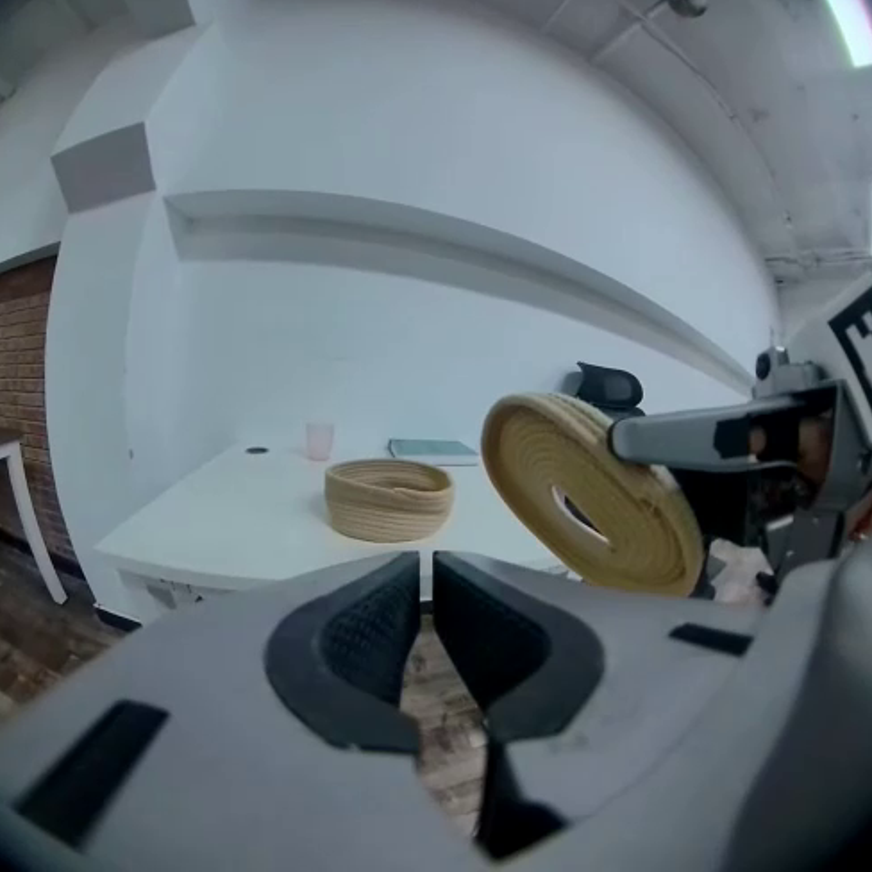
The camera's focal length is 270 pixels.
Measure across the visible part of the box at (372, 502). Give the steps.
Real span ≈ 19.3 cm
Opposite edges: (326, 502), (452, 502)
Apparent span = 452 - 326 = 126 px
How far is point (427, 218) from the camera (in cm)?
69.0
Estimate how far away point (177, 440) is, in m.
0.701
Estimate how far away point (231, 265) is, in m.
0.672
